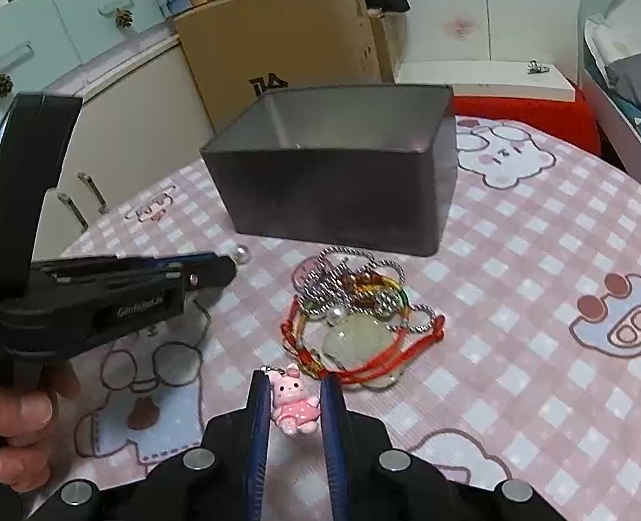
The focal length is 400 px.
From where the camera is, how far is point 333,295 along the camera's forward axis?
20.3 cm

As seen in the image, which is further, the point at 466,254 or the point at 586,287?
the point at 466,254

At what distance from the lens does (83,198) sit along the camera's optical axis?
71.5 centimetres

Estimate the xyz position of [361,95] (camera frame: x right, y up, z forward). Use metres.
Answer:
(0.030, 0.115, 0.261)

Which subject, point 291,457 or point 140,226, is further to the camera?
point 140,226

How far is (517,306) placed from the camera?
0.184 m

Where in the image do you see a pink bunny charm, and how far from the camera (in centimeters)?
[292,409], 11.4 centimeters

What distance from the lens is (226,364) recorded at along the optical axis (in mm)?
197

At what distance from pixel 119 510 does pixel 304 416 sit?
64 millimetres

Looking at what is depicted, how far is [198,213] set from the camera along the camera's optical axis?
31.2 cm

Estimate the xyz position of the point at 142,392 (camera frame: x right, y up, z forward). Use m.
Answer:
(-0.097, -0.071, 0.194)

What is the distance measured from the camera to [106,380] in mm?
204

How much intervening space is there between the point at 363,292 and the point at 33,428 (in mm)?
169

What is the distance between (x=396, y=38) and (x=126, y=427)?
1585mm

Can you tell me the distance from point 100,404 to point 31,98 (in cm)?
16.6

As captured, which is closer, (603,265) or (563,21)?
(603,265)

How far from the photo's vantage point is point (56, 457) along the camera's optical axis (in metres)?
0.169

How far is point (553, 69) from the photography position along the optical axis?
1183 mm
